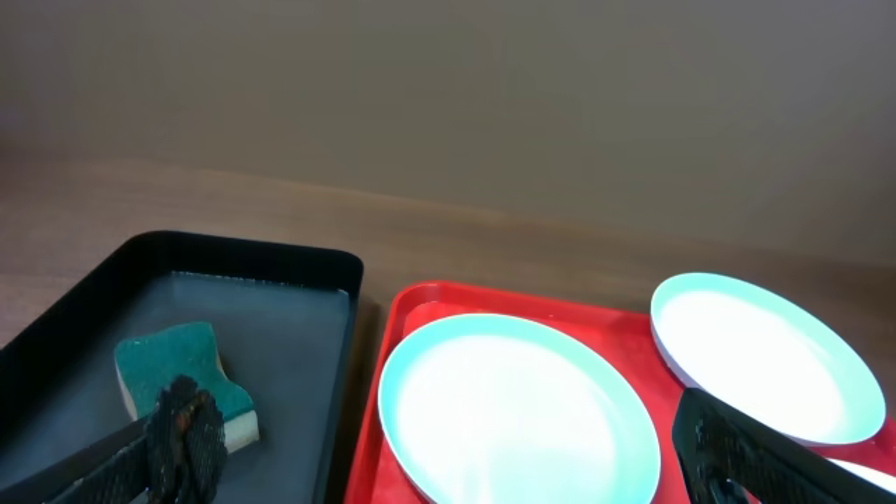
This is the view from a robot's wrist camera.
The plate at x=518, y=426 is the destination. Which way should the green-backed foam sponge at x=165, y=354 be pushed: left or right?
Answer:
Right
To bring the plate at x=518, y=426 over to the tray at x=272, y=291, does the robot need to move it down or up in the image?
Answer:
Up
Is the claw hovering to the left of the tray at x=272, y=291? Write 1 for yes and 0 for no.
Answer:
0
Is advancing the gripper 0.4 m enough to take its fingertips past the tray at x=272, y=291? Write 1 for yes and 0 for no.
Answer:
1
